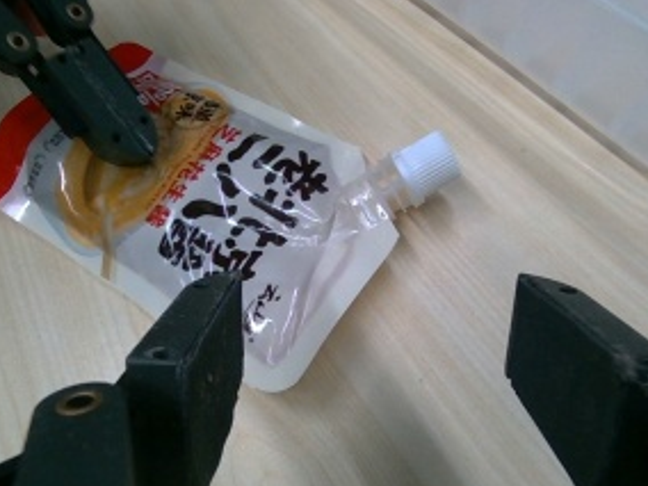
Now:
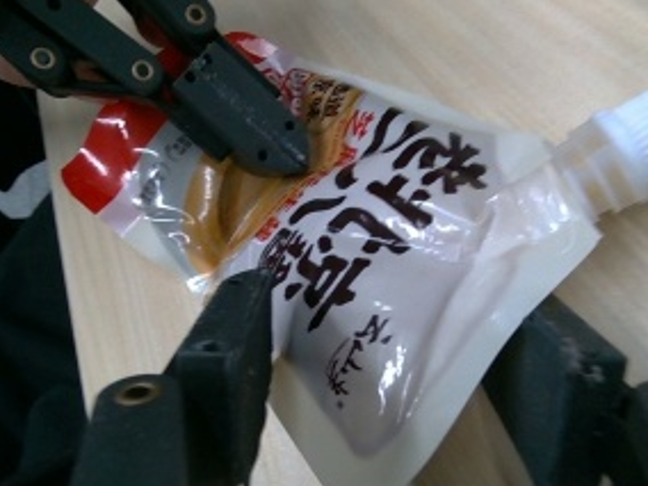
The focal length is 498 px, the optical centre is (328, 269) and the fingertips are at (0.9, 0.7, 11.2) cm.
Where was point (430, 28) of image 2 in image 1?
[290, 68]
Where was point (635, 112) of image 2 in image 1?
[410, 155]
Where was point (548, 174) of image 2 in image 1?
[367, 188]
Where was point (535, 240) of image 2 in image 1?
[362, 234]
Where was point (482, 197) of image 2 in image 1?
[326, 200]
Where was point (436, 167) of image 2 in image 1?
[294, 181]
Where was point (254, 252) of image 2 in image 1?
[149, 234]
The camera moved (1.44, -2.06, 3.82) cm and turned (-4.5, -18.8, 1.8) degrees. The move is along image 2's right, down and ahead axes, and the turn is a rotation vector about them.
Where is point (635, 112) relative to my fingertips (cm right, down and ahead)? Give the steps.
In image 1: (410, 155)
Lens distortion: too large to triangulate
Depth by eye ≈ 9.6 cm
Right of the camera = (x - centre x) × depth / focal length = (635 - 328) × 9.6 / 498 = 5.9 cm
Down from the camera = (y - centre y) × depth / focal length = (112 - 269) × 9.6 / 498 = -3.0 cm
From the fingertips = (right, down, depth) - fingertips = (5.9, -3.0, 9.6) - (0.9, 0.7, 11.2) = (5.0, -3.7, -1.6) cm
Between the fingers? no
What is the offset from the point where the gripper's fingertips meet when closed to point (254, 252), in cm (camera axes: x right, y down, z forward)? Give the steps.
In image 1: (149, 234)
Lens distortion: small
Without the rotation = (149, 234) rotated by (4.5, 18.8, -1.8) degrees = (317, 200)
Parallax in x = 317 - 254 = 63 px
Pixels from centre = 317 - 328 = -11 px
Depth = (focal length × move right - pixels from centre × move ahead) / parallax = (498 × 1.44 - (-11) × 3.82) / 63 = (717.12 - (-42.02)) / 63 = 759.14 / 63 = 12.0 cm
Right of the camera = (x - centre x) × depth / focal length = (254 - 328) × 12.0 / 498 = -1.8 cm
Down from the camera = (y - centre y) × depth / focal length = (252 - 269) × 12.0 / 498 = -0.4 cm
From the fingertips = (right, down, depth) - fingertips = (-1.8, -0.4, 12.0) - (0.9, 0.7, 11.2) = (-2.7, -1.1, 0.8) cm
Between the fingers? maybe
